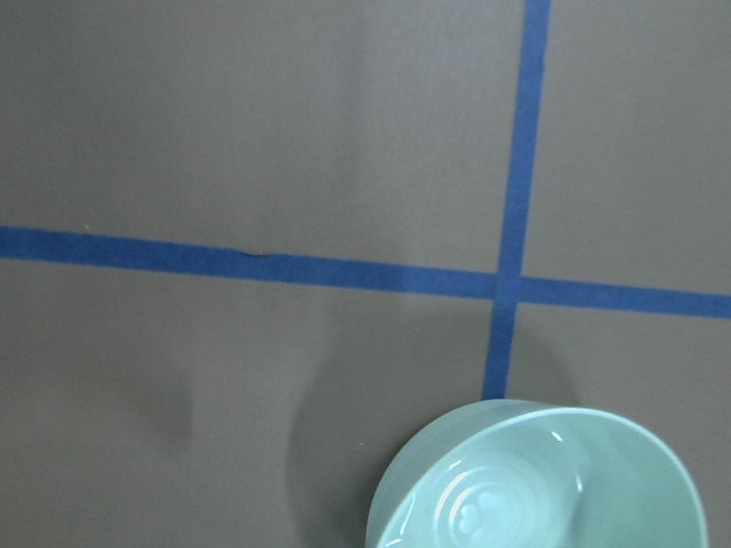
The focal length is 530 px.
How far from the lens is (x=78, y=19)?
0.16m

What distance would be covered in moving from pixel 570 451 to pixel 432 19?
0.543 ft

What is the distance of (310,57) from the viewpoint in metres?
0.18

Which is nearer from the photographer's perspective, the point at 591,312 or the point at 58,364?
the point at 58,364

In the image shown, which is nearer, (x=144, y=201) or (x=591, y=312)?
(x=144, y=201)

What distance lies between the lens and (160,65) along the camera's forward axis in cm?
16.7

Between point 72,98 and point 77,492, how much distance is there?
12.8 cm

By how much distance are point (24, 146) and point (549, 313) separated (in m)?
0.19

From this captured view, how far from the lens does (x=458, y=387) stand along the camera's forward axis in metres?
0.20

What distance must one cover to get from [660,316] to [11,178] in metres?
0.24

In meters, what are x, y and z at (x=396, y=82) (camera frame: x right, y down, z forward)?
(0.011, -0.067, 0.183)

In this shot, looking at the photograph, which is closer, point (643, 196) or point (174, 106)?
point (174, 106)

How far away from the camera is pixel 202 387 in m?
0.18

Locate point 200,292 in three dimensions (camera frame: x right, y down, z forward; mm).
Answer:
(-55, 6, 178)

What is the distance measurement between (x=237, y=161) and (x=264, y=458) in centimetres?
10.4

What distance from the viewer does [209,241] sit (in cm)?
17.7

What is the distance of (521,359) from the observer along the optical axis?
0.20 meters

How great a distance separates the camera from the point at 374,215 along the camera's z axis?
0.616 ft

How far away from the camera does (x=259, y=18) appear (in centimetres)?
17.2

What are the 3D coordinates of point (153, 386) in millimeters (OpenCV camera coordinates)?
(-71, 37, 177)

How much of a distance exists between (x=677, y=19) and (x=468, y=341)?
14.6 cm
